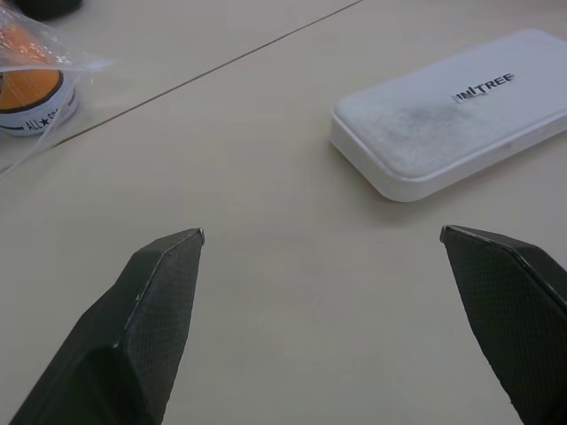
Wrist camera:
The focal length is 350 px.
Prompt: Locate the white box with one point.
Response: (452, 111)

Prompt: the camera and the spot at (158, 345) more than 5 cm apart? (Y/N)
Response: Y

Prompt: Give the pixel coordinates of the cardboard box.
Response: cardboard box not visible

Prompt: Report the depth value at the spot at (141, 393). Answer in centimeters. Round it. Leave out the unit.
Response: 6

